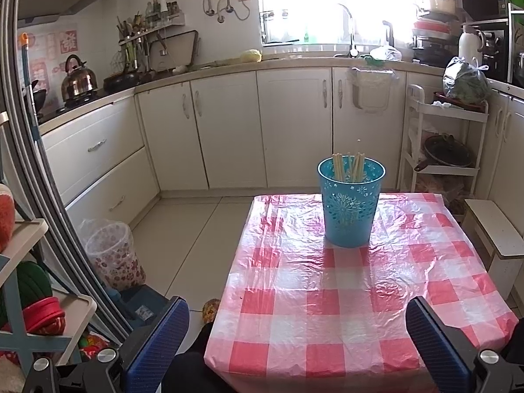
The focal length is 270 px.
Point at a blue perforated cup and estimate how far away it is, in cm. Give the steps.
Location: (349, 204)
Edges: (322, 202), (377, 203)
Apparent size = sqrt((377 - 322)**2 + (203 - 202)**2) = 55 px
Real size ~ 10.7 cm
Distance = focal length * real size / apparent size = 270 * 10.7 / 55 = 52.5 cm
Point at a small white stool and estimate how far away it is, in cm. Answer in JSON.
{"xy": [486, 222], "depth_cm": 86.3}
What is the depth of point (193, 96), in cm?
126.4
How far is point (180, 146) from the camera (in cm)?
144.0
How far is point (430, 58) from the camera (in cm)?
126.6
